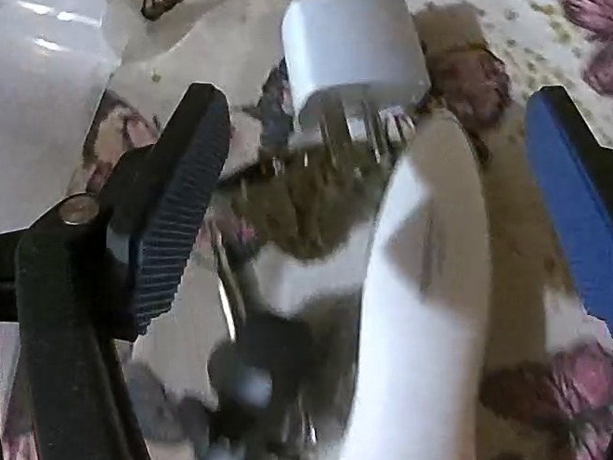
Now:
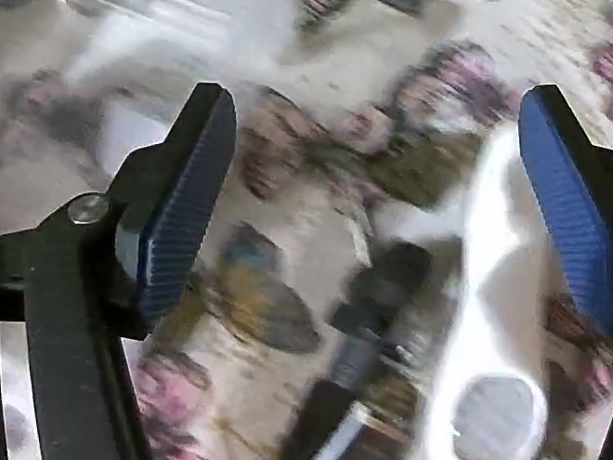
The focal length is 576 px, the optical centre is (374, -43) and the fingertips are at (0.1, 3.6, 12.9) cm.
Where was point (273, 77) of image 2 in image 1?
[120, 80]
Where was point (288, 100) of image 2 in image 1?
[134, 111]
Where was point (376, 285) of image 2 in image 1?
[243, 375]
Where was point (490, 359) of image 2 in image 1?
out of view
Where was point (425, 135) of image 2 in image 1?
[315, 142]
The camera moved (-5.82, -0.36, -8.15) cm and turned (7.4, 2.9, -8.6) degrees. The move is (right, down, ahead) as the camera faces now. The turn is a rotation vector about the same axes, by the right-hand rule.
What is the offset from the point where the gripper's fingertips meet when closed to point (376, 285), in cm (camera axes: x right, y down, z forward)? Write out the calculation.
Match in image 1: (243, 375)
Lens distortion: too large to triangulate
Estimated depth: about 18.4 cm
Right of the camera: about 0.1 cm
Down from the camera: about 11.9 cm
From the fingertips = (right, down, depth) - fingertips = (0.1, 11.9, 18.4) - (0.1, 3.6, 12.9) = (0.0, 8.3, 5.5) cm
Is that point where the fingertips would close? no
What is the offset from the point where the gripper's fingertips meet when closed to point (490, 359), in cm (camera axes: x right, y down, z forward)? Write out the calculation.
Match in image 1: out of view, so can't triangulate
Estimated depth: about 15.0 cm
Right of the camera: about 3.7 cm
Down from the camera: about 13.0 cm
From the fingertips = (right, down, depth) - fingertips = (3.7, 13.0, 15.0) - (0.1, 3.6, 12.9) = (3.6, 9.4, 2.1) cm
Is that point where the fingertips would close? no
